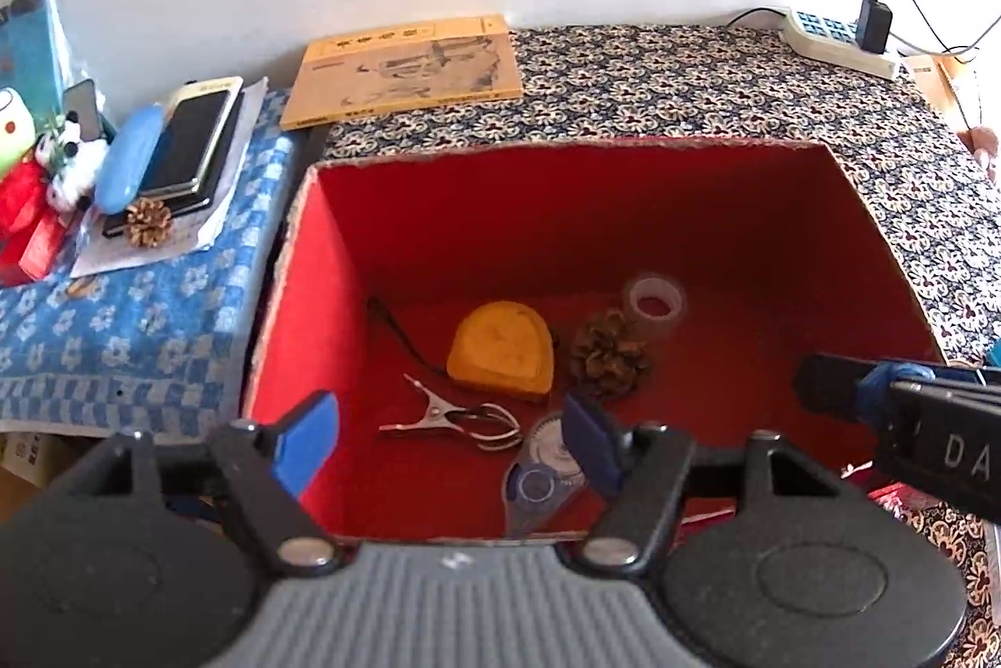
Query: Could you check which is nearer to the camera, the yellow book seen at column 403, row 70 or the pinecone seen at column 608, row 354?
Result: pinecone
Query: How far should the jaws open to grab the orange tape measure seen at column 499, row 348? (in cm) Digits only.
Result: 6.0
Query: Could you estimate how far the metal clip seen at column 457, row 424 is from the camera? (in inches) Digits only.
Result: 11.4
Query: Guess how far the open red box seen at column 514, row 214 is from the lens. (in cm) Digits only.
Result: 28.8
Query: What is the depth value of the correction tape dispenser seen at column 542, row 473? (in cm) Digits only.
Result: 26.3
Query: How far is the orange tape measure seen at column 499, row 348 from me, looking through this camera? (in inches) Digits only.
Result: 11.8
